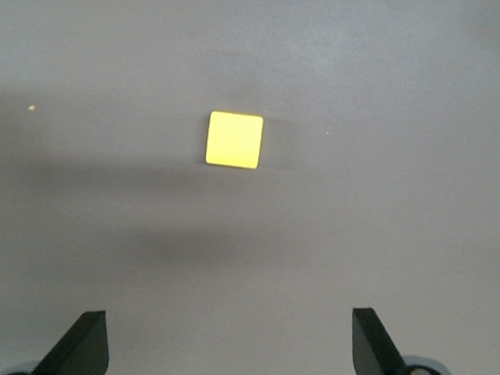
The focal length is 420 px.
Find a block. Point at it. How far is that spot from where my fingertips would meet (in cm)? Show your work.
Where the fingertips would meet: at (230, 317), depth ~ 16.4 cm
Block: at (234, 138), depth ~ 39.6 cm
Forward = object depth - fingertip depth = 39.6 - 16.4 = 23.2 cm
Right of the fingertips ~ -1.1 cm
Down from the fingertips ~ -8.4 cm
Straight-line distance = sqrt(forward**2 + right**2 + down**2) = sqrt(23.2**2 + (-1.1)**2 + (-8.4)**2) = 24.7 cm
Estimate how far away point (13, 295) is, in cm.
47.0
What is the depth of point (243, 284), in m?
0.463
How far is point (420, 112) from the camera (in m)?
0.430
